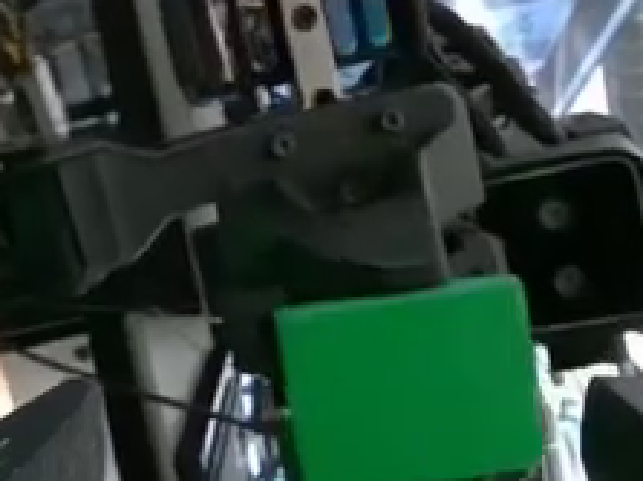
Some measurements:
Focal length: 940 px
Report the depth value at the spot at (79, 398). About 9.5 centimetres from the camera.
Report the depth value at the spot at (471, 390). About 14.6 centimetres from the camera.
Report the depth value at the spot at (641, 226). About 24.5 centimetres from the camera.
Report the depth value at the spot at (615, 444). About 9.9 centimetres from the camera.
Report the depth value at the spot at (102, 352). About 92.7 centimetres from the camera.
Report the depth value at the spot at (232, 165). About 20.7 centimetres from the camera.
